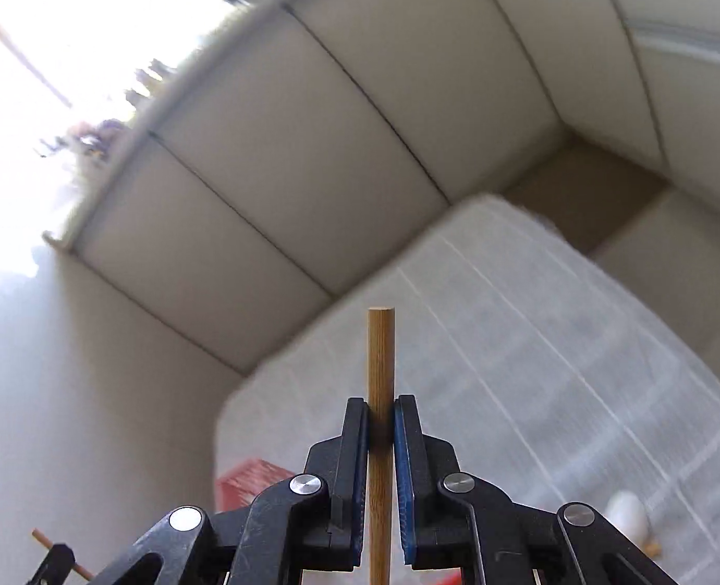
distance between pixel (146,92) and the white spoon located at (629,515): 153.0 centimetres
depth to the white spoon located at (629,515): 17.1 centimetres
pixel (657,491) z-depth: 16.6 centimetres
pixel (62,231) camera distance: 70.9 centimetres
